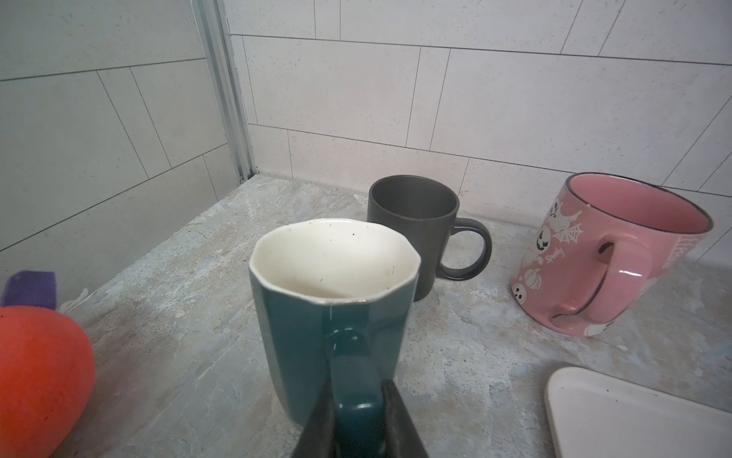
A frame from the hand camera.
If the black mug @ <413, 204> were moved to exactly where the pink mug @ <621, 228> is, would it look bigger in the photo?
yes
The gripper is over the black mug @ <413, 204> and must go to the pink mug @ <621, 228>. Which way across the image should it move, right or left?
right
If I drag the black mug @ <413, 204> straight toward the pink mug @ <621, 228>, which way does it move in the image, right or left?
right
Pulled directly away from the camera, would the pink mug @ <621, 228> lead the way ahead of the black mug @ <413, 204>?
no
